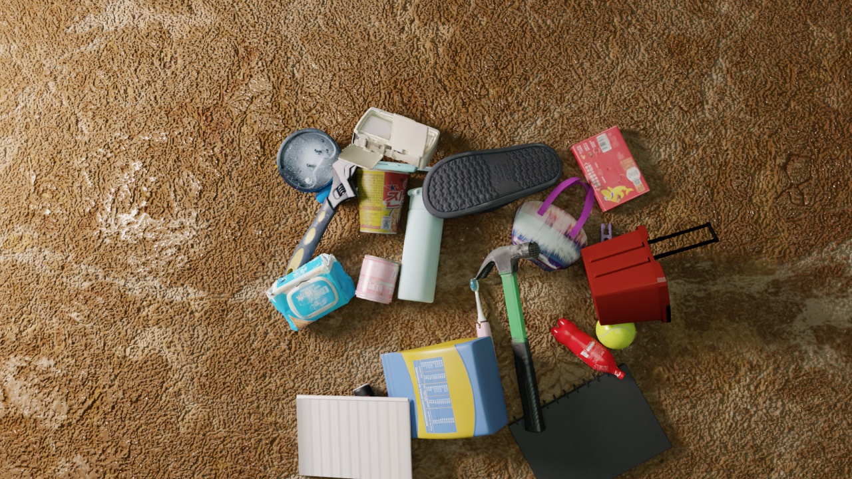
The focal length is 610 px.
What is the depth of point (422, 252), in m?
1.058
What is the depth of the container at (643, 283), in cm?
100.5
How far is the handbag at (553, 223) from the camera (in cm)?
108.2
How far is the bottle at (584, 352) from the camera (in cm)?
105.6
